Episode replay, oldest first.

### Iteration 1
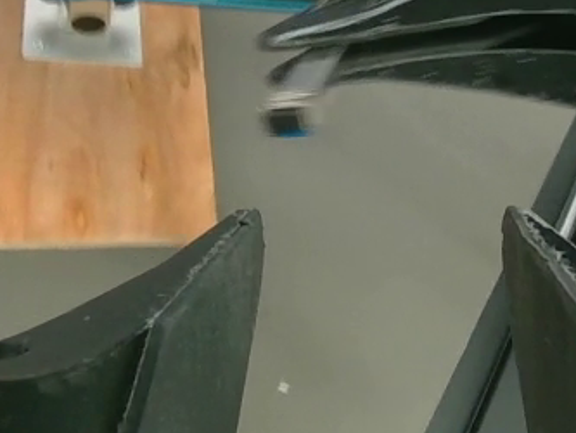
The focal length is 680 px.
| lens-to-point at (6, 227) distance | 541mm. |
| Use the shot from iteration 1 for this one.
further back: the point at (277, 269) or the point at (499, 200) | The point at (499, 200). |

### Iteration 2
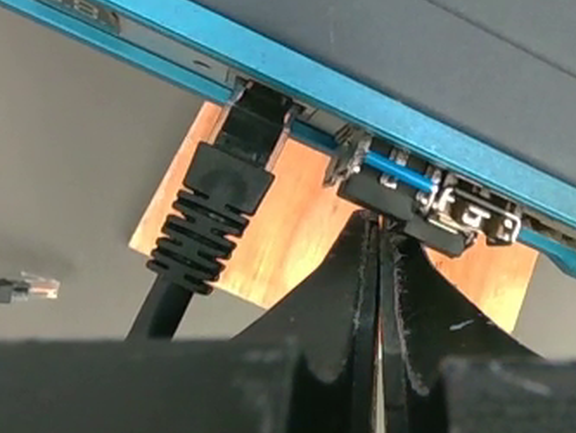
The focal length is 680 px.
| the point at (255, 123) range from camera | 112mm. |
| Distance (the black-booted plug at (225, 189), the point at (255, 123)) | 12mm. |
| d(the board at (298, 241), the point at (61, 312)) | 126mm. |
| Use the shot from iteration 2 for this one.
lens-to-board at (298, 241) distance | 383mm. |
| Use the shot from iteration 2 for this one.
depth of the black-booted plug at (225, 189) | 111mm. |
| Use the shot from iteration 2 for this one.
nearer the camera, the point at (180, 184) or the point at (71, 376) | The point at (71, 376). |
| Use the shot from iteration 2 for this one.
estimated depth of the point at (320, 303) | 94mm. |
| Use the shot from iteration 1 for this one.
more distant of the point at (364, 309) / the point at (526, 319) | The point at (364, 309). |
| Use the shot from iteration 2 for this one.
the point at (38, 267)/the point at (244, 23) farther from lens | The point at (38, 267). |
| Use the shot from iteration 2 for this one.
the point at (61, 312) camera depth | 366mm. |
